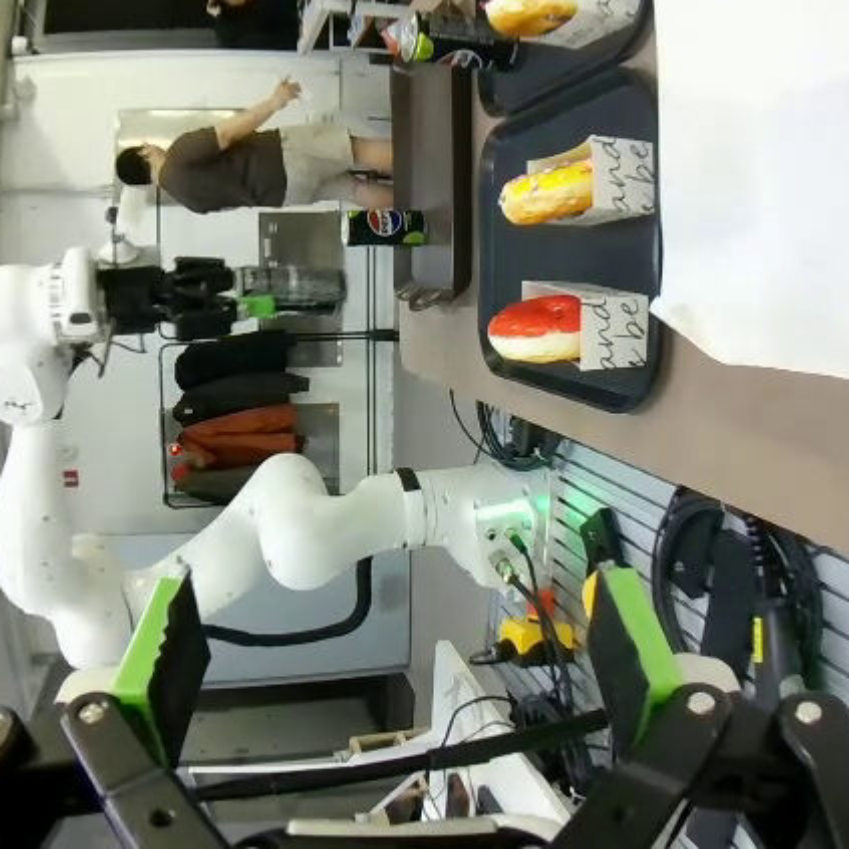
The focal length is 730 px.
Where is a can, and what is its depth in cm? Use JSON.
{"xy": [366, 227], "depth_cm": 97.8}
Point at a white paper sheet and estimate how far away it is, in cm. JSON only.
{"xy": [839, 21], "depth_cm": 27.8}
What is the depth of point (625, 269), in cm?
53.5
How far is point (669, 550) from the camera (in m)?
0.691
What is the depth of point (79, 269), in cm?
65.3
